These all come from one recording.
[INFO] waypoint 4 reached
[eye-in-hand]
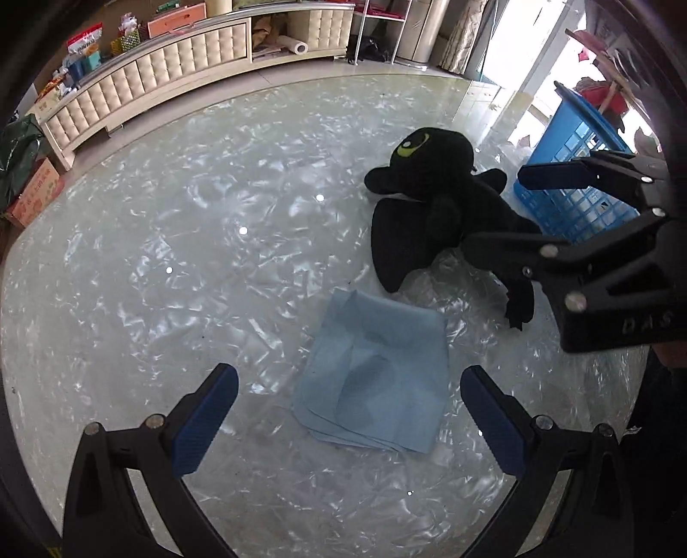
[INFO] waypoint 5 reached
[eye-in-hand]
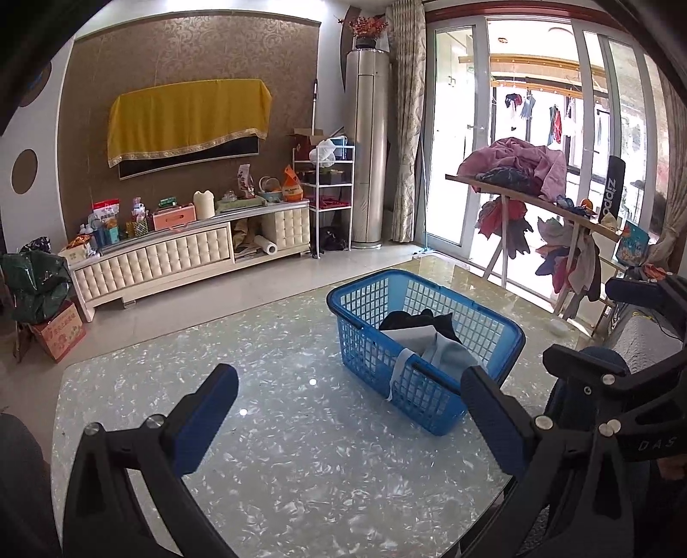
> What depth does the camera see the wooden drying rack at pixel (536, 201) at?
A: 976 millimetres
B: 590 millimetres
B
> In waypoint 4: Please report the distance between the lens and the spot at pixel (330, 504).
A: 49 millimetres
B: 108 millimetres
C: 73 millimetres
B
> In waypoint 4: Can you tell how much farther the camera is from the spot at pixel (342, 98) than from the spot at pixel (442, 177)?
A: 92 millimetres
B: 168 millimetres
A
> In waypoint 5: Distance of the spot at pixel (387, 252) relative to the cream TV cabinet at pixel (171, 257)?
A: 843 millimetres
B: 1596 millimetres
B
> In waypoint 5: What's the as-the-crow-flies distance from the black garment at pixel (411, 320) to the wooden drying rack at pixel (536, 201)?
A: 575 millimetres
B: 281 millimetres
A
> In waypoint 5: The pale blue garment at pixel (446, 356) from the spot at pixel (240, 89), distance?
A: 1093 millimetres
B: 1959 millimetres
B
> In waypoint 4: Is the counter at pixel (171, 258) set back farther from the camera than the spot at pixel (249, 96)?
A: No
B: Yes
A
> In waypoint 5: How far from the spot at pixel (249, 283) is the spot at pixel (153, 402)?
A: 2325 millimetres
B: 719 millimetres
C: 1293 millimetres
C
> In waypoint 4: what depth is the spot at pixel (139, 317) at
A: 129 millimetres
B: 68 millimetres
A
